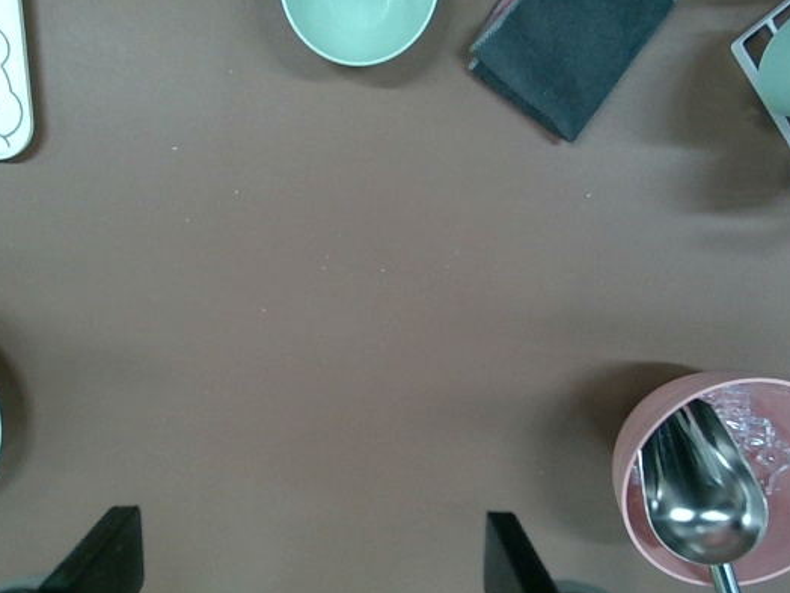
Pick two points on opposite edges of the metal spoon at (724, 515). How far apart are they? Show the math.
Real size ~ 9.4 cm
Edge pixels: (669, 548), (762, 493)
Size in the image = sqrt((762 - 669)**2 + (548 - 493)**2) = 108 px
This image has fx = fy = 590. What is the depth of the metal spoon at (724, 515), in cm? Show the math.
Distance from the camera = focal length * real size / size in the image = 590 * 9.4 / 108 = 51.4 cm
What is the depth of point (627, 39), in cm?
48.0
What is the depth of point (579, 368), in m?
0.569
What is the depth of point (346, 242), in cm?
54.0
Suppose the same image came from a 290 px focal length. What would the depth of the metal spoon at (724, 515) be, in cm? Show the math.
Distance from the camera = focal length * real size / size in the image = 290 * 9.4 / 108 = 25.2 cm
